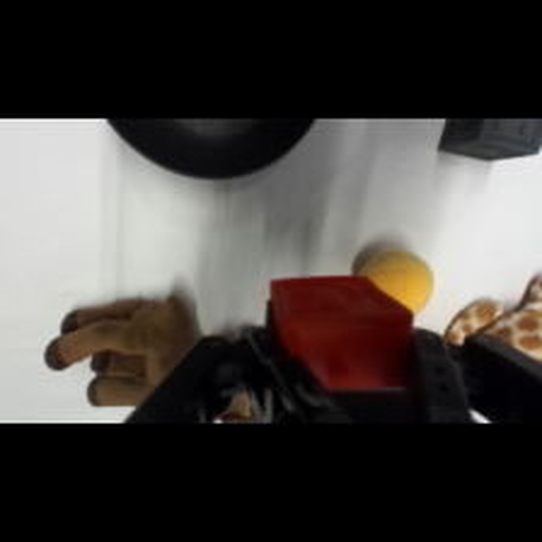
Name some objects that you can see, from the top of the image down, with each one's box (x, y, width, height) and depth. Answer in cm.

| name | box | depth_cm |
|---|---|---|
| black bowl | [109, 119, 206, 60] | 26.4 |
| black block | [440, 119, 102, 43] | 24.0 |
| yellow ball | [361, 252, 72, 63] | 26.1 |
| brown plush toy | [445, 278, 97, 85] | 29.9 |
| brown plush toy | [46, 295, 206, 128] | 26.9 |

